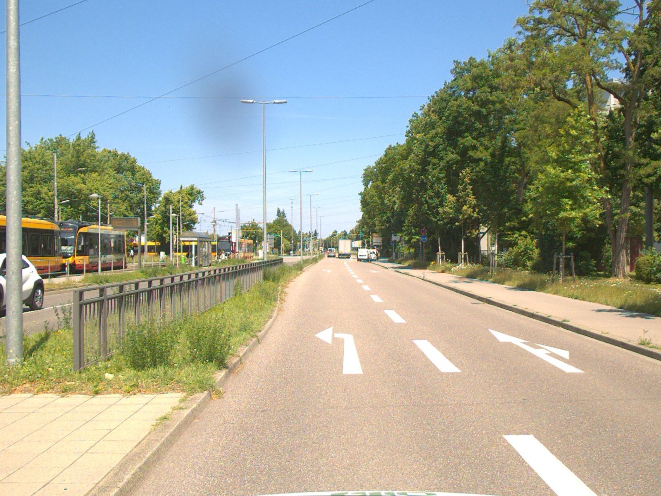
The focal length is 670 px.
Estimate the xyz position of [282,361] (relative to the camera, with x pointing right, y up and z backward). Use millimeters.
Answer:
(-674, -1527, -9466)

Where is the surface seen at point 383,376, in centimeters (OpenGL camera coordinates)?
(65, -150, -814)

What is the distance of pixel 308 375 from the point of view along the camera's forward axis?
26.9ft

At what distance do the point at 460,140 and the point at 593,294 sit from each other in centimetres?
3283

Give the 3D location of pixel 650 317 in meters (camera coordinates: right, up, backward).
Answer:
(6.92, -1.43, -14.27)

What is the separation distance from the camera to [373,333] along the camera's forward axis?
12507 mm

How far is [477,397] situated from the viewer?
23.2ft

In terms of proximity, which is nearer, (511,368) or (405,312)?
(511,368)

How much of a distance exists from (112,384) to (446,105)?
5038cm

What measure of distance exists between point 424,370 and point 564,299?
12260 millimetres

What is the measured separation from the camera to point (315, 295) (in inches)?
899

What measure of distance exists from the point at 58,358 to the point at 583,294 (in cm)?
1558

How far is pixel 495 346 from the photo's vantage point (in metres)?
10.8

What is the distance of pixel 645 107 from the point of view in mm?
27127

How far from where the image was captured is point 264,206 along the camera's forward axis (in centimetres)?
3385

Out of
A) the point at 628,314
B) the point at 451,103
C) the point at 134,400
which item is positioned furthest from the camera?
the point at 451,103

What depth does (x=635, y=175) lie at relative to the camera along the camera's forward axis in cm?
2757

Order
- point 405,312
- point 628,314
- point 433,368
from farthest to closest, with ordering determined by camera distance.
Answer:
point 405,312 > point 628,314 > point 433,368

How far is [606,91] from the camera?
2705 centimetres

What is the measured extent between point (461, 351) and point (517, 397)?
10.3 feet

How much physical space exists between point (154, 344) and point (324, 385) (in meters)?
1.99

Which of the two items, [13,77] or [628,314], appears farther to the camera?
[628,314]

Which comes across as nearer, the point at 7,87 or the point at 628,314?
the point at 7,87
